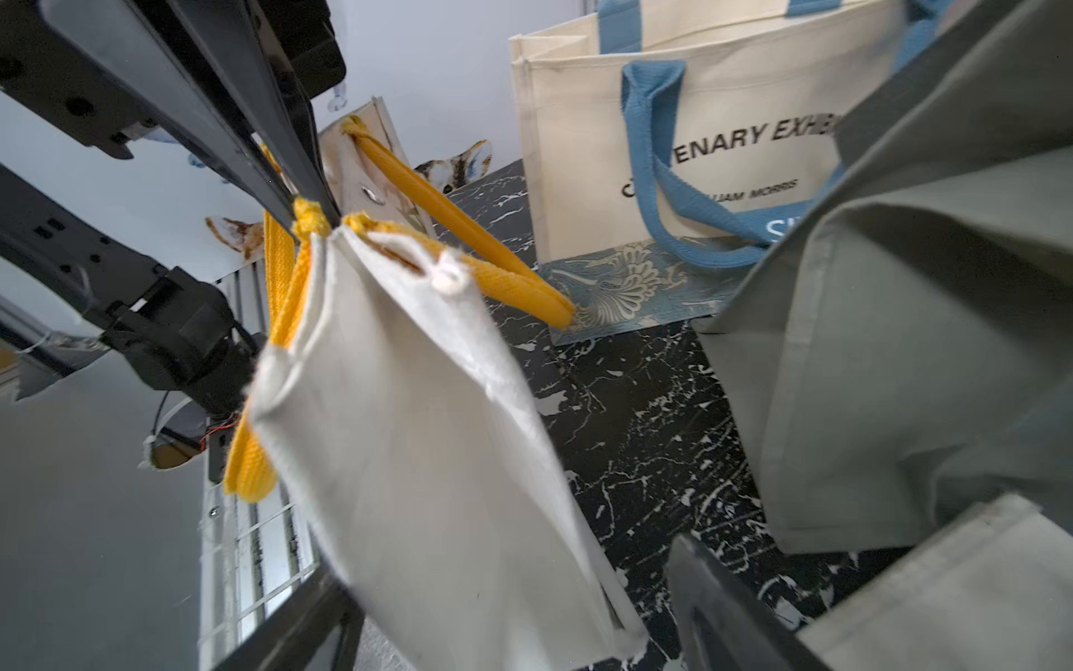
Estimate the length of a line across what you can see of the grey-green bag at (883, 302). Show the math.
Actual span ≈ 24.4 cm
Opposite edges: (883, 86), (883, 546)
Span in the image = 546 - 86 = 460 px
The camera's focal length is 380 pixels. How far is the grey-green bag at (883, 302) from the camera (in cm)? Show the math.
Depth = focal length * actual span / span in the image = 380 * 24.4 / 460 = 20.2 cm
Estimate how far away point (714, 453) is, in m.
0.293
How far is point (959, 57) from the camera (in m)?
0.156
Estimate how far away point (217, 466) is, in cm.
38.0
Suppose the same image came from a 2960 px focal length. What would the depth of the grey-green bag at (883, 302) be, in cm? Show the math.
Depth = focal length * actual span / span in the image = 2960 * 24.4 / 460 = 157.0 cm
